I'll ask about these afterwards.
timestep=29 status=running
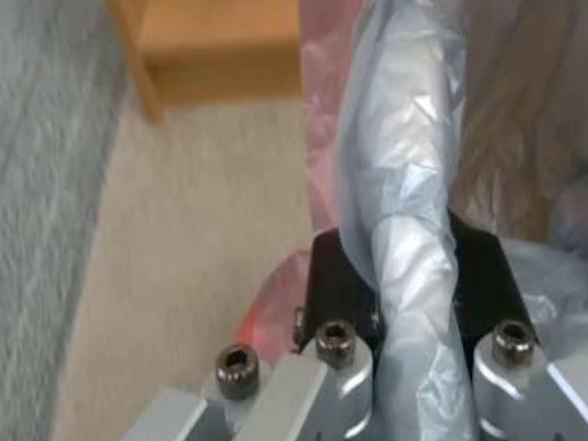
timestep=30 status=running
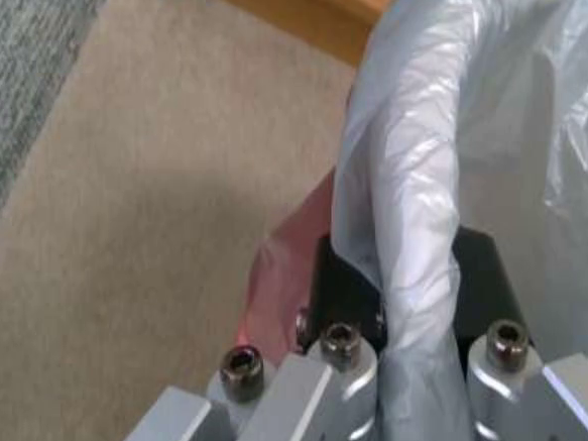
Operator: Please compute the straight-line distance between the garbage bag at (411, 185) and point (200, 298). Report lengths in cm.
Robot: Approximately 28.0 centimetres.
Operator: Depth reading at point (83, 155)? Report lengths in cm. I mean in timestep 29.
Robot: Approximately 50.2 centimetres.
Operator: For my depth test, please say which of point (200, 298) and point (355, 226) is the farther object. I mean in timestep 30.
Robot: Point (200, 298).
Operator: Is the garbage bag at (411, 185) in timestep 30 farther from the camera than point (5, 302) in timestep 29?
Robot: Nope.
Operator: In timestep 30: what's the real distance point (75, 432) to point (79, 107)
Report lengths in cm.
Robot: Approximately 17.7 centimetres.
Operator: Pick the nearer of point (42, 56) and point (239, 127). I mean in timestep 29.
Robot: Point (239, 127).
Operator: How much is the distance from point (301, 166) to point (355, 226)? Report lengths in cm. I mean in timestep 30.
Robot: Approximately 30.7 centimetres.
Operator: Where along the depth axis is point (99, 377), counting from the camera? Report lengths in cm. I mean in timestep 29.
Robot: Approximately 39.5 centimetres.
